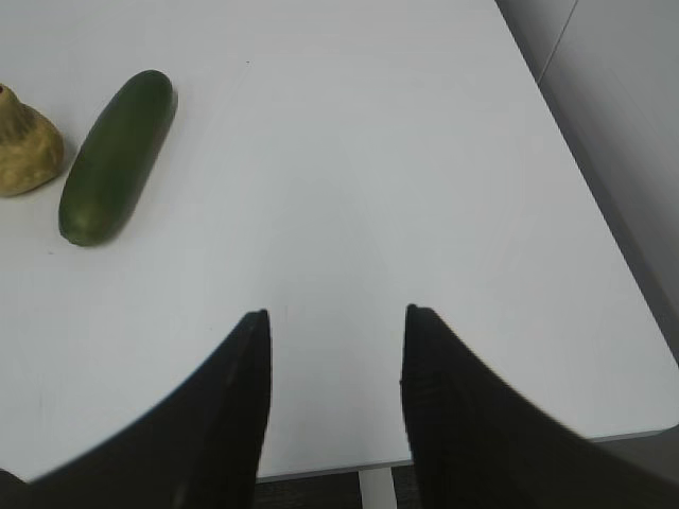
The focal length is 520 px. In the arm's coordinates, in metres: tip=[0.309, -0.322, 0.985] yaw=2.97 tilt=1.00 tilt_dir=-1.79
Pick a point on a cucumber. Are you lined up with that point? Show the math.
Cucumber: at (119, 151)
Where the gripper would land if lowered vertically: (300, 482)
Offset right in the picture ≈ -0.143 m
Offset up in the picture ≈ 0.225 m
Picture right, in the arm's axes = (cos(yaw), sin(yaw)) = (cos(2.97), sin(2.97)) = (-0.985, 0.171)
Picture up, in the arm's axes = (-sin(yaw), cos(yaw)) = (-0.171, -0.985)
Move = offset right * picture right + offset up * picture up = -0.143 * (-0.985, 0.171) + 0.225 * (-0.171, -0.985) = (0.102, -0.246) m
New position = tip + move = (0.309, -0.322) + (0.102, -0.246) = (0.411, -0.568) m
Distance to move = sqrt(0.102^2 + (-0.246)^2) = 0.266 m
Lined up (within 0.02 m)? 0.266 >= 0.02, so no
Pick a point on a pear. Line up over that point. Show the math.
Pear: at (32, 143)
Where the gripper would land if lowered vertically: (300, 482)
Offset right in the picture ≈ -0.203 m
Offset up in the picture ≈ 0.223 m
Picture right, in the arm's axes = (cos(yaw), sin(yaw)) = (cos(2.97), sin(2.97)) = (-0.985, 0.171)
Picture up, in the arm's axes = (-sin(yaw), cos(yaw)) = (-0.171, -0.985)
Move = offset right * picture right + offset up * picture up = -0.203 * (-0.985, 0.171) + 0.223 * (-0.171, -0.985) = (0.162, -0.254) m
New position = tip + move = (0.309, -0.322) + (0.162, -0.254) = (0.471, -0.576) m
Distance to move = sqrt(0.162^2 + (-0.254)^2) = 0.301 m
Lined up already (within 0.02 m)? 0.301 >= 0.02, so no
